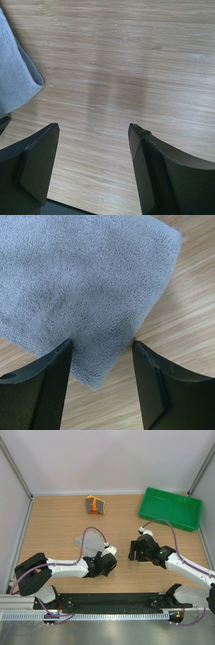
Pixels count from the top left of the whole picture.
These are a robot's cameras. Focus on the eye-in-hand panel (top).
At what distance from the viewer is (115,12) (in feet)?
0.616

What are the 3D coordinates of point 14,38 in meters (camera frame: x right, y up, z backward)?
(-0.116, 0.087, -0.211)

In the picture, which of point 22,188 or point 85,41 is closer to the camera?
point 22,188

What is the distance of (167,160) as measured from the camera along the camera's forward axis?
0.077m

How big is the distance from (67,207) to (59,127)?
13.5cm

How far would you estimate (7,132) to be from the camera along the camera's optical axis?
26.2cm

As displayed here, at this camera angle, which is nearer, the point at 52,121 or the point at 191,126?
the point at 191,126

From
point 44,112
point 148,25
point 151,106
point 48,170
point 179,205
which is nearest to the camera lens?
point 179,205

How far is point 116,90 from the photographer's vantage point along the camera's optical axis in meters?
0.209

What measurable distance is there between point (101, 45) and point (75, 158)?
156 mm

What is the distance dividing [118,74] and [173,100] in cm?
6.8

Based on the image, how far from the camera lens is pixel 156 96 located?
201mm

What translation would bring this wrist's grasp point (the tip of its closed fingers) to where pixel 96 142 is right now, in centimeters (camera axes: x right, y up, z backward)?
(-0.2, -2.8, -8.4)

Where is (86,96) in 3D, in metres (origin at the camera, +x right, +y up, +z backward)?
(-0.026, 0.013, -0.219)

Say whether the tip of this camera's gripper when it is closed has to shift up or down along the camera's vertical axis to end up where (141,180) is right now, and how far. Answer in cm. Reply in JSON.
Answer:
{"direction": "down", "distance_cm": 2.9}

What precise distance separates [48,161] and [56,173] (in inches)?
6.26

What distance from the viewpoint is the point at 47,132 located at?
118 mm

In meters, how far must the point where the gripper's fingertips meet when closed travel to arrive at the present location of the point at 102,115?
0.073

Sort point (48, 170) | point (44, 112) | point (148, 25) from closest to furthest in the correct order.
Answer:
point (48, 170) < point (148, 25) < point (44, 112)

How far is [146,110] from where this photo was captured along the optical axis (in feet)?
0.681

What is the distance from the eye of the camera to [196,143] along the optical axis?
0.670ft

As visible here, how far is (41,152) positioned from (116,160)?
14.7 cm

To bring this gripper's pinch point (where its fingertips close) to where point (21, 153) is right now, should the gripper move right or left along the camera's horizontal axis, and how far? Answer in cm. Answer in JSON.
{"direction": "left", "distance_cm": 2.8}

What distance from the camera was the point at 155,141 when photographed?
0.106 meters

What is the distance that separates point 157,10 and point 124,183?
0.211 m

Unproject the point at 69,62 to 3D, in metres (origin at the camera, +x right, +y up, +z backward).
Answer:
(-0.047, 0.055, -0.213)

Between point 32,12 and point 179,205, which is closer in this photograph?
point 179,205
